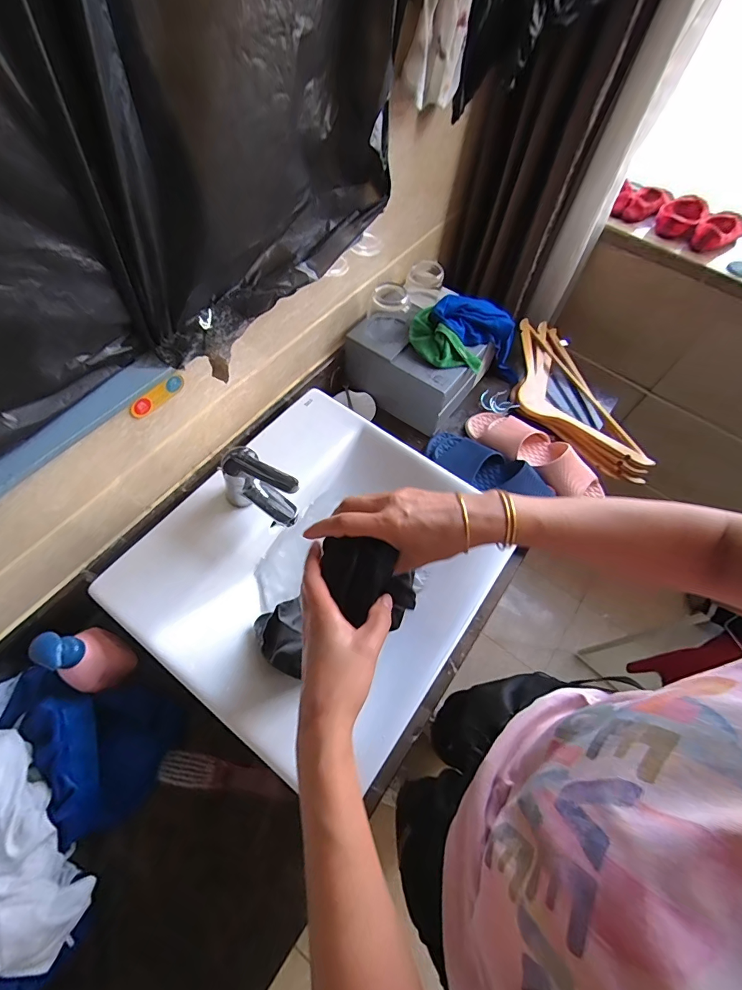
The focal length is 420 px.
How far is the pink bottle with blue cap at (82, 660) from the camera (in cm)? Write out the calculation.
Endpoints: (28, 657), (137, 657)
True size ≈ 14.4 cm
Size in the image = 137 − 28 = 109 px
Depth = focal length × true size ÷ size in the image = 420 × 14.4 ÷ 109 = 55.5 cm
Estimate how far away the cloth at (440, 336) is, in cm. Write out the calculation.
Endpoints: (419, 311), (476, 374)
True size ≈ 15.8 cm
Size in the image = √((476 − 419)² + (374 − 311)²) = 85 px
Depth = focal length × true size ÷ size in the image = 420 × 15.8 ÷ 85 = 78.1 cm
